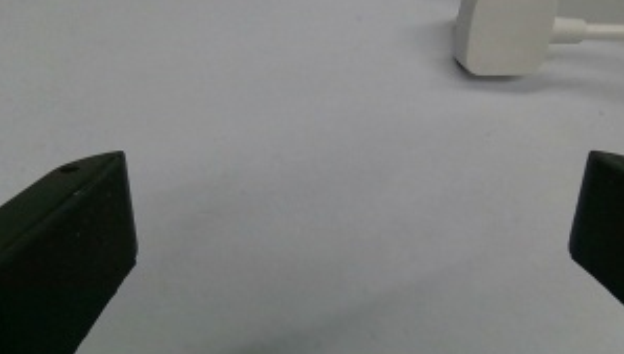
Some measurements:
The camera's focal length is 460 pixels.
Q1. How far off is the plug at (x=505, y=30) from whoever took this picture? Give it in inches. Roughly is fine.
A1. Approximately 7 inches

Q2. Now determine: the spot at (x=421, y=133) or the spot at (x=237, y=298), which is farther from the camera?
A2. The spot at (x=421, y=133)

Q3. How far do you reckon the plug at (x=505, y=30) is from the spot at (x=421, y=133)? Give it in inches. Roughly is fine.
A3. Approximately 2 inches

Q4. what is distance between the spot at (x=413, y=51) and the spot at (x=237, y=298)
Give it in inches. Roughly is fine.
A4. Approximately 5 inches

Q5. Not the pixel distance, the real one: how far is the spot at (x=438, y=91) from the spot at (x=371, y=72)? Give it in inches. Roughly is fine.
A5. Approximately 1 inch

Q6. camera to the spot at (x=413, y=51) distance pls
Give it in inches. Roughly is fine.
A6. Approximately 8 inches

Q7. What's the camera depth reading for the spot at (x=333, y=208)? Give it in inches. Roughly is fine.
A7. Approximately 6 inches

